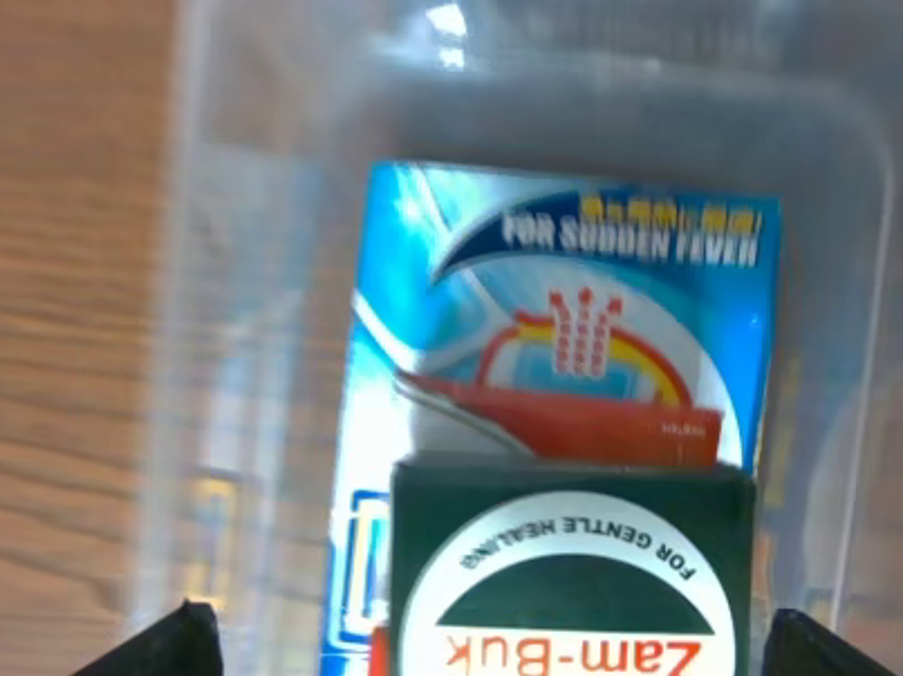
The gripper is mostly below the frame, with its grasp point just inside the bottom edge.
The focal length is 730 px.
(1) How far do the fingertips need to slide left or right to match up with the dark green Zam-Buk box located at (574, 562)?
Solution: 1.4cm right.
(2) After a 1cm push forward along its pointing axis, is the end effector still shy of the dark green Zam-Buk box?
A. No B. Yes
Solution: B
